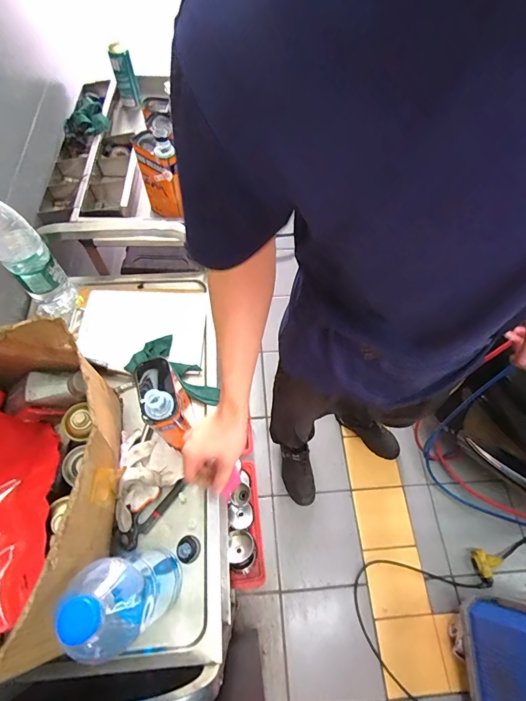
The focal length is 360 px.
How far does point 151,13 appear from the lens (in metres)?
0.836

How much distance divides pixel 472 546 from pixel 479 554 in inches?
1.23

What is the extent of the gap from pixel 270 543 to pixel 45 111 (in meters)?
1.552

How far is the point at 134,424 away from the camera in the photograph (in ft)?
2.574

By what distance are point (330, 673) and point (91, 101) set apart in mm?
1937

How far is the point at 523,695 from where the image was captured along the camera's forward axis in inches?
34.50

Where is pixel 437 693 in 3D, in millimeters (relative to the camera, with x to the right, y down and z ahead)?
(552, 1083, 1130)

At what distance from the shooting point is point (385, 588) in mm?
1246

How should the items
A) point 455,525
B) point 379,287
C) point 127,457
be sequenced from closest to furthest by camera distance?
point 379,287
point 127,457
point 455,525

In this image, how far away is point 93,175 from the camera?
97.6 centimetres

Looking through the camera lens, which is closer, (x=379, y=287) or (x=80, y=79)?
(x=379, y=287)

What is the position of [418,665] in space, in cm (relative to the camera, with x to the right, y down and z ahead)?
(50.3, 102.1, 116.0)

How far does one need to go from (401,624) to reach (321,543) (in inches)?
13.54

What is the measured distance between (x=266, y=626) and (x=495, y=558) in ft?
2.804

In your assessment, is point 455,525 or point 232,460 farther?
point 455,525

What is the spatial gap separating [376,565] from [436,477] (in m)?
0.412

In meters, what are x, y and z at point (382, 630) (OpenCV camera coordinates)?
(0.400, 0.940, 1.201)

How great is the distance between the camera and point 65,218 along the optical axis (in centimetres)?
88.9

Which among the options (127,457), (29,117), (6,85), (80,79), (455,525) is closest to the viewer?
(127,457)

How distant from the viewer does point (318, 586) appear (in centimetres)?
126.4

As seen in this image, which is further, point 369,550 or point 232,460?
point 369,550

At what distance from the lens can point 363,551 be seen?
1301mm

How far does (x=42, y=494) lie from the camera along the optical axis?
0.511 meters
